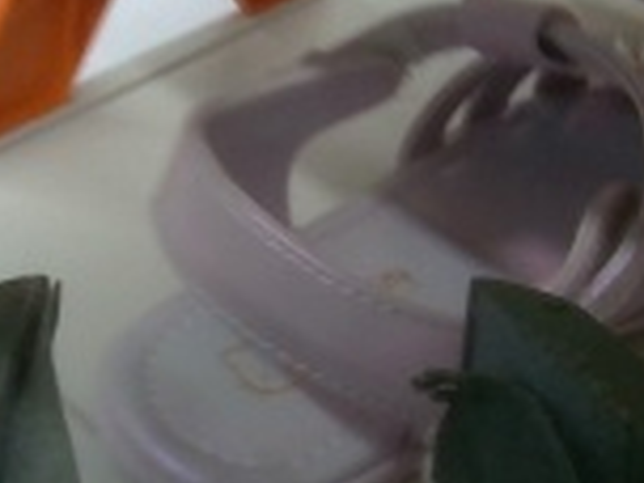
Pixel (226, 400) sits 15.6 cm from the camera.
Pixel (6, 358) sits 7.8 cm from the camera.
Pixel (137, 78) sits 24.7 cm from the camera.
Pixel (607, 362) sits 8.4 cm from the camera.
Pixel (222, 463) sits 14.9 cm from the camera.
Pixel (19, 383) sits 8.0 cm from the camera.
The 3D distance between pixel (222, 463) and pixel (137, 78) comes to 13.2 cm.
